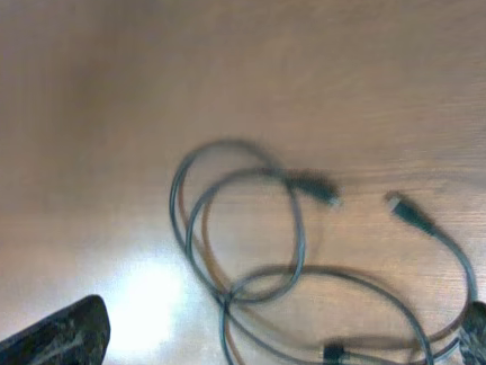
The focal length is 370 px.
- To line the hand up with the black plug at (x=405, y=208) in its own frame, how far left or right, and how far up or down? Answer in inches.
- Right by 3.9 in, down by 2.9 in.
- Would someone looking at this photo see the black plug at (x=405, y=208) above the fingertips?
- Yes.
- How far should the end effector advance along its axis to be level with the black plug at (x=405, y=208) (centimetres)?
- 20.6 cm.
